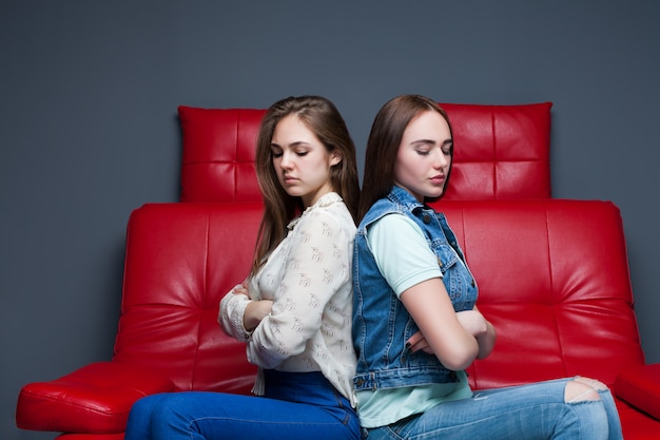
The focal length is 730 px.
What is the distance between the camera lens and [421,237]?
60.7 inches

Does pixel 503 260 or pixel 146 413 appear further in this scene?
pixel 503 260

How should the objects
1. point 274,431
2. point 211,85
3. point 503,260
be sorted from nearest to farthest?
point 274,431
point 503,260
point 211,85

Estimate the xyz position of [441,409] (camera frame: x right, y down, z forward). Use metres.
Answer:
(0.23, 0.40, 1.52)

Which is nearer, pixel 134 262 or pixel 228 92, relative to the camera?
pixel 134 262

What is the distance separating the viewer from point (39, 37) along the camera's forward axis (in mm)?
3027

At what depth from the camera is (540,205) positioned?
254 cm

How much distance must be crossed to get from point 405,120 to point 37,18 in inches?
81.0

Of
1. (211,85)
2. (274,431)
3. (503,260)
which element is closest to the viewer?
(274,431)

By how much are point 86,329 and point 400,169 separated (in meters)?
1.80

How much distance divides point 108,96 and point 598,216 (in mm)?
1986

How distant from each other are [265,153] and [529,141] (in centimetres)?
135

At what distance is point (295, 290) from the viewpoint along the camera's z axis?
5.14 feet

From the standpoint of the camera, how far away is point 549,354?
7.75 feet

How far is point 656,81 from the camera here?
3.07 metres

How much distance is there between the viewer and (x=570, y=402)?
1420 mm

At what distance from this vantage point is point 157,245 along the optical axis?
2.55 m

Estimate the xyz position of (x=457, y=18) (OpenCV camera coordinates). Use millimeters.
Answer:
(538, -853, 3076)

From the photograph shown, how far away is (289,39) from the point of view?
3.06 metres

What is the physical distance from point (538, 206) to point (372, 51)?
1.01 m

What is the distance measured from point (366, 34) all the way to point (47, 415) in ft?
6.49

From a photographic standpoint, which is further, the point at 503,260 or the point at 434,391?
the point at 503,260

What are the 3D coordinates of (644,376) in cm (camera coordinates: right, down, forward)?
(91, 45, 209)
